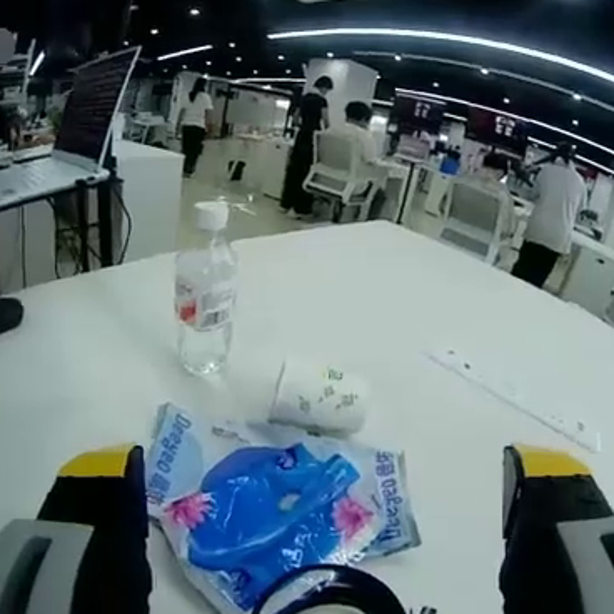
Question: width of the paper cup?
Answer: around 57mm

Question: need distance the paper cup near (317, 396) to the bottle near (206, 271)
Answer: around 149mm

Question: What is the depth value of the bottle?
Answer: around 308mm

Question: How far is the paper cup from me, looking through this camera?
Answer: around 293mm

